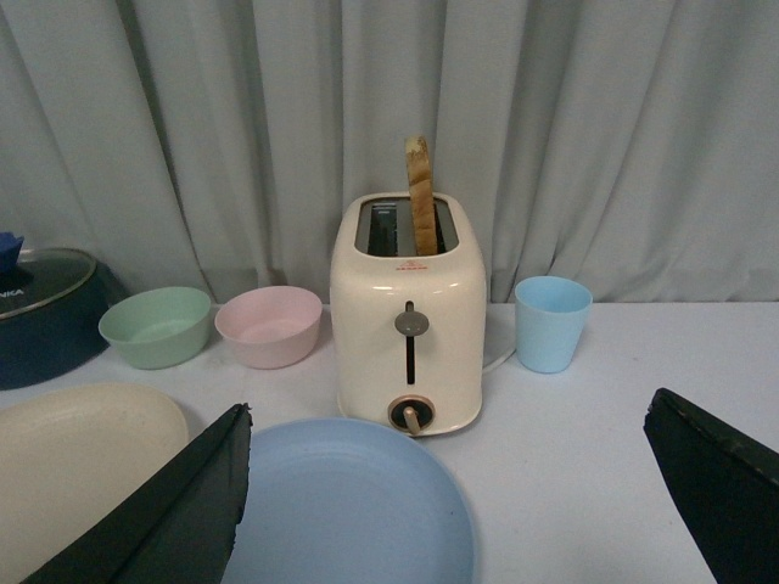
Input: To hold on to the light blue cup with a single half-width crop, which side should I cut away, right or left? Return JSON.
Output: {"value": "left"}
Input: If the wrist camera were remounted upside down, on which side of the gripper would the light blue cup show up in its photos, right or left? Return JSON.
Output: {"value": "left"}
